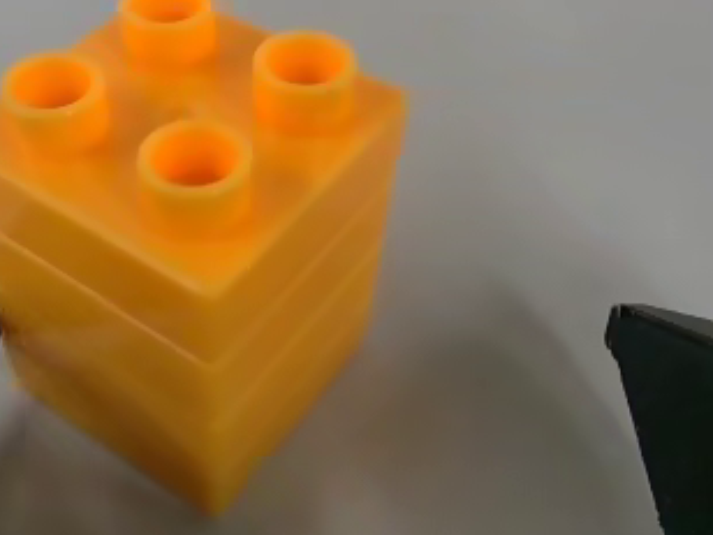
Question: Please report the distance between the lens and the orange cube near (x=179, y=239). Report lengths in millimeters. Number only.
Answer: 77

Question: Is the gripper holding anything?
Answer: It doesn't appear to be holding anything, as there is a clear gap between the dark finger on the right and the orange block.

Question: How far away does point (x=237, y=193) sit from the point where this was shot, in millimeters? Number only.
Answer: 76

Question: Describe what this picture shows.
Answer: An orange studded toy block, with seams along its sides like stacked bricks, sits on a plain grey surface with a dark gripper finger at the right edge.

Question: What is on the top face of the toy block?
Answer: It has four raised round studs with hollow centres.

